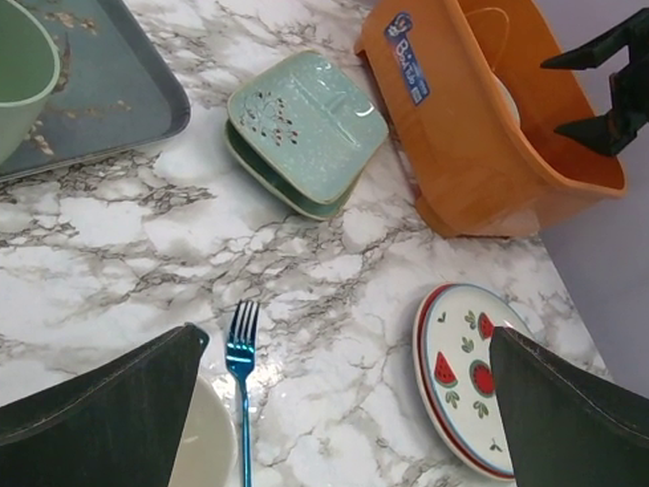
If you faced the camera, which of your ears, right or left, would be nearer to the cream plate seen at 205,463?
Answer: right
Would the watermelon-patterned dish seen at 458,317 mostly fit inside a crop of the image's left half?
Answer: no
